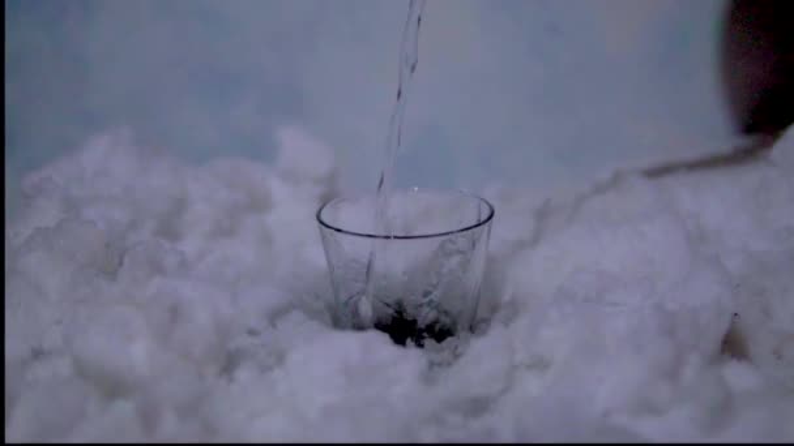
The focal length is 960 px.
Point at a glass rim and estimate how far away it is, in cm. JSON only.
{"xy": [410, 236], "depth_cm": 40.3}
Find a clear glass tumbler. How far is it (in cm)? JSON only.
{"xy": [408, 262], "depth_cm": 42.8}
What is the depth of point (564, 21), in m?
0.529
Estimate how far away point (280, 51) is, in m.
0.532
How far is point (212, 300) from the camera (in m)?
0.407
